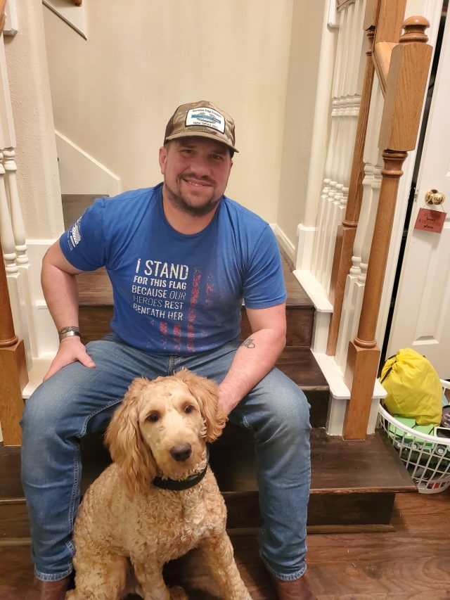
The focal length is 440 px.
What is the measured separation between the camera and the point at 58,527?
120 centimetres

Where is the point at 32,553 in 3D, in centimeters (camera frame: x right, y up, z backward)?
(-54, -72, -126)

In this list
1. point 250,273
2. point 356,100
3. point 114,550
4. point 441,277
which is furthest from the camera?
point 441,277

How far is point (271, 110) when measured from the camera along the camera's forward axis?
2.70 meters

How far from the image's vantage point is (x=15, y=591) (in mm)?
1342

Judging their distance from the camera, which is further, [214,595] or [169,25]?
[169,25]

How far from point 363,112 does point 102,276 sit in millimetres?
1345

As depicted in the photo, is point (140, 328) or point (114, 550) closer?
point (114, 550)

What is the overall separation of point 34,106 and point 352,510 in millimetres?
1860

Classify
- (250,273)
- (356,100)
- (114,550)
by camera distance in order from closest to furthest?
(114,550), (250,273), (356,100)

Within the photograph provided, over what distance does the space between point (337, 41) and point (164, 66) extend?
1118 mm

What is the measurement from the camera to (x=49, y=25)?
248 cm

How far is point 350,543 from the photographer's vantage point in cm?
153

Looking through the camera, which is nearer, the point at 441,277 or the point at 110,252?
the point at 110,252

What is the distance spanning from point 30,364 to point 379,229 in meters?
1.37

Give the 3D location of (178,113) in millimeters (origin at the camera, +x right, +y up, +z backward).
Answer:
(-138, 550, -1312)

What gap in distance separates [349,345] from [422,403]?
0.45 metres

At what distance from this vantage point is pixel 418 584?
139 centimetres

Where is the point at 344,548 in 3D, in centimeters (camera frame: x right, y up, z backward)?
(41, -84, -151)

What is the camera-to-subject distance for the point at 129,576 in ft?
4.14

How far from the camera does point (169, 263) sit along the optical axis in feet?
4.46

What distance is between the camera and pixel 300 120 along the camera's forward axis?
231 cm

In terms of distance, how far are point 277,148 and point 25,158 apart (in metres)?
1.58
